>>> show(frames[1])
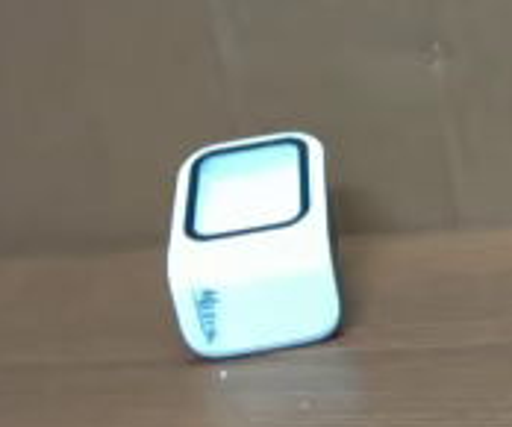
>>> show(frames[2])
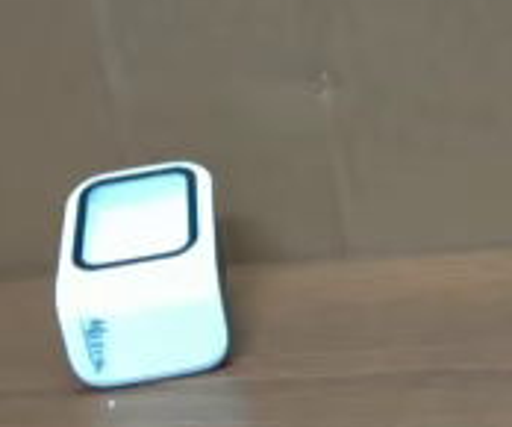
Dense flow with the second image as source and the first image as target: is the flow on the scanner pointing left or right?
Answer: right
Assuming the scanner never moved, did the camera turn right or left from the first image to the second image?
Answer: right
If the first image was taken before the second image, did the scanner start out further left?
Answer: no
